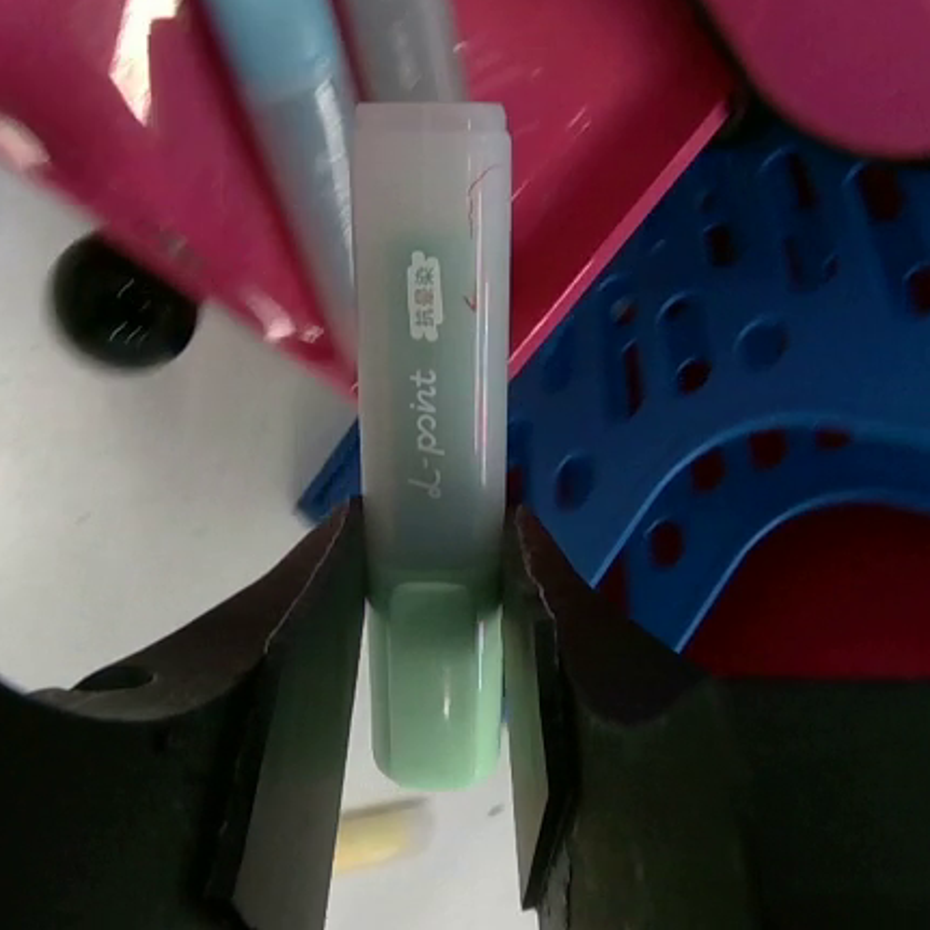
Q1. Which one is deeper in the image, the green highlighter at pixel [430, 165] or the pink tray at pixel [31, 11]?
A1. pink tray

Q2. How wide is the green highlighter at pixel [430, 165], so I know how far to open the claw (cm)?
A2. 2

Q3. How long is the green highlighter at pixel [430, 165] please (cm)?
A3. 11

